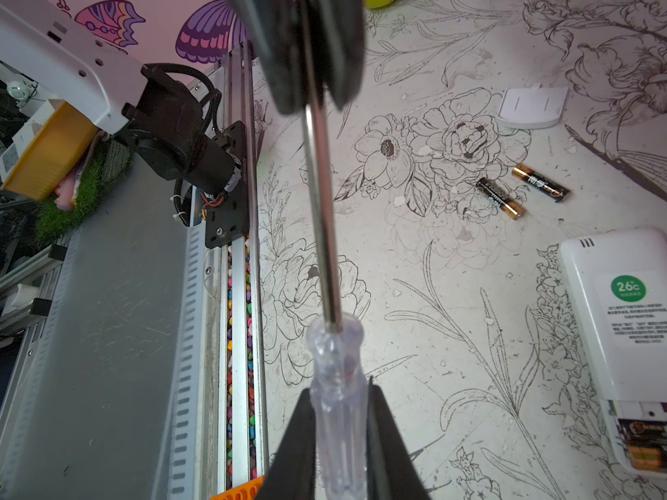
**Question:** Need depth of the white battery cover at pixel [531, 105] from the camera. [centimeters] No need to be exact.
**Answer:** around 25 cm

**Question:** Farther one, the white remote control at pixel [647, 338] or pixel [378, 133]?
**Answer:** pixel [378, 133]

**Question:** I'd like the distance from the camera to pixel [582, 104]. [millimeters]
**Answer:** around 232 mm

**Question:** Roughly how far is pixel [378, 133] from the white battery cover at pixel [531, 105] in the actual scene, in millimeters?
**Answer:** around 148 mm

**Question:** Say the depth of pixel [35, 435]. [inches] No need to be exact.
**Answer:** around 18 in

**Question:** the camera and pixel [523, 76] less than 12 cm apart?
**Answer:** nope

